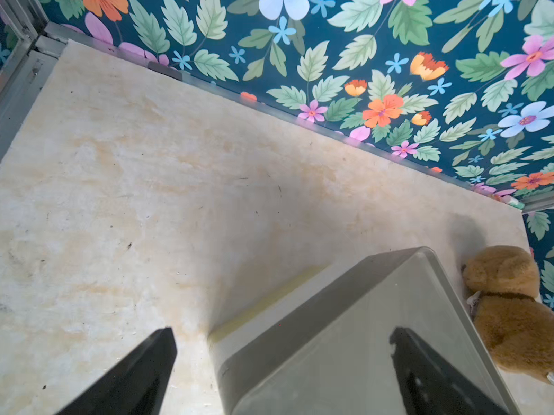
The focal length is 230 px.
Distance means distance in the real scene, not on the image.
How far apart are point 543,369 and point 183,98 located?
0.73 meters

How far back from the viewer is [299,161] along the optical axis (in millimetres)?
450

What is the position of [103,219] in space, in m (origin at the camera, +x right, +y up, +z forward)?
(-0.233, -0.015, 0.324)

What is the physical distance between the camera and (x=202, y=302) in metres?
0.33

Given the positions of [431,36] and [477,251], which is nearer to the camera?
[431,36]

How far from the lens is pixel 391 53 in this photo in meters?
0.36

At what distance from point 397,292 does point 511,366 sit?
16.38 inches

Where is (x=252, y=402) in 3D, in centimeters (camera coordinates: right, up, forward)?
(-1.3, -10.5, 13.3)

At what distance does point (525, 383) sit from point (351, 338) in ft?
2.10

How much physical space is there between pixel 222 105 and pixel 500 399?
0.47 m

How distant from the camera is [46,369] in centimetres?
26.6

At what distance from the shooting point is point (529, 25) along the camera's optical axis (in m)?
0.30

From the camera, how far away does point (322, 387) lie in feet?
0.49

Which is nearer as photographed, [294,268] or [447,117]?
[294,268]

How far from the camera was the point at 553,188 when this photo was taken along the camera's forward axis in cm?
59.7

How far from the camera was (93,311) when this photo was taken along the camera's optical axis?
292 millimetres

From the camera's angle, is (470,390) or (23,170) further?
(23,170)
